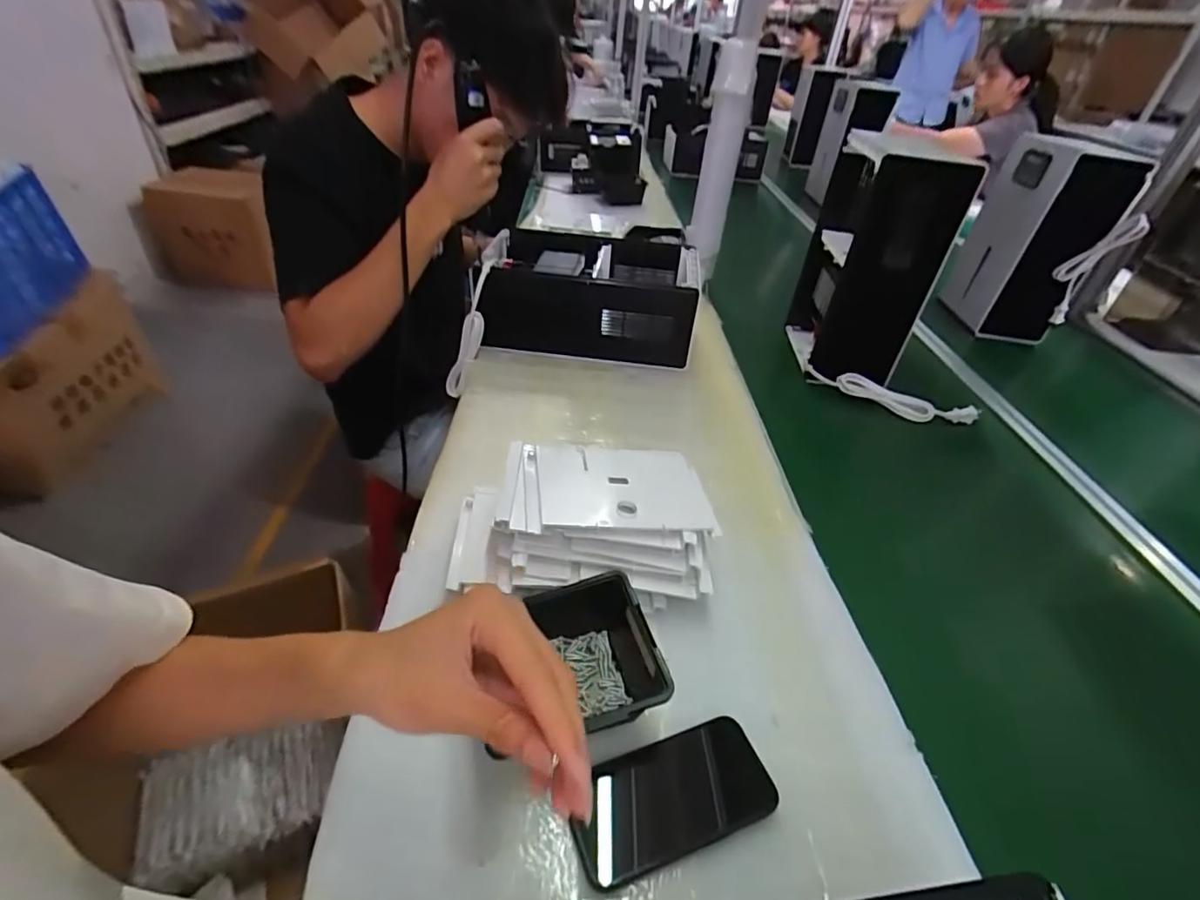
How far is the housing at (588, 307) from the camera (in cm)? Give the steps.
Edge pixels: (482, 284), (696, 308)
True size ≈ 34.3 cm
Size in the image = √((696 − 482)² + (308 − 284)²) = 215 px
Focal length ≈ 560 px
Depth = focal length × true size / size in the image = 560 × 34.3 / 215 = 89.3 cm
